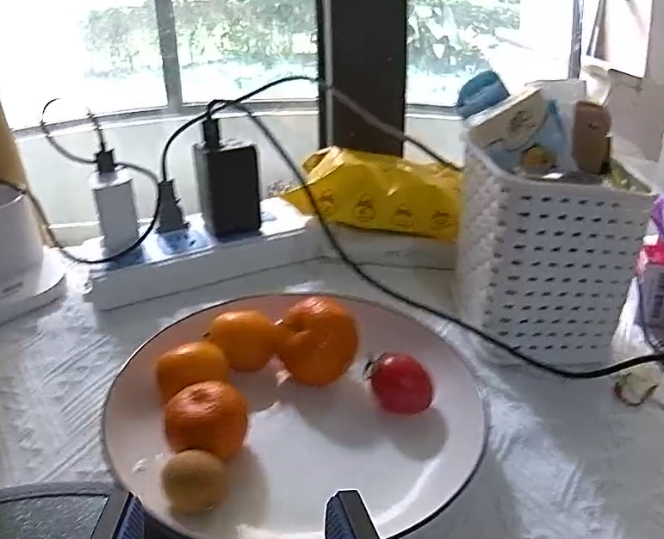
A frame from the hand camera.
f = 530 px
<question>distance from camera to the white round plate seen at (448, 457) in metres?</question>
<answer>0.22</answer>
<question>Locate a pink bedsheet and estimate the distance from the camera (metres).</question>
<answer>not found</answer>
